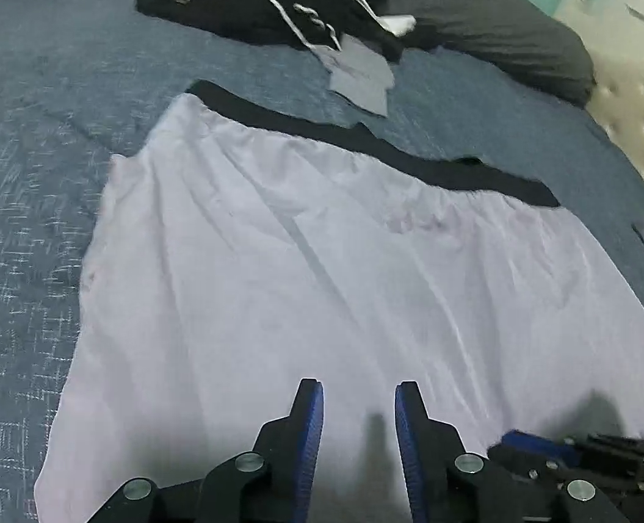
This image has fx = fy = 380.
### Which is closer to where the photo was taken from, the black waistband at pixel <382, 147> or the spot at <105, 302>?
the spot at <105, 302>

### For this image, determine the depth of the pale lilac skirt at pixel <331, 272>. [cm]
19.1 cm

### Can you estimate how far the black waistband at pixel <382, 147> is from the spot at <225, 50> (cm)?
26.2 cm

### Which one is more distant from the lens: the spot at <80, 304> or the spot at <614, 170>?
the spot at <614, 170>

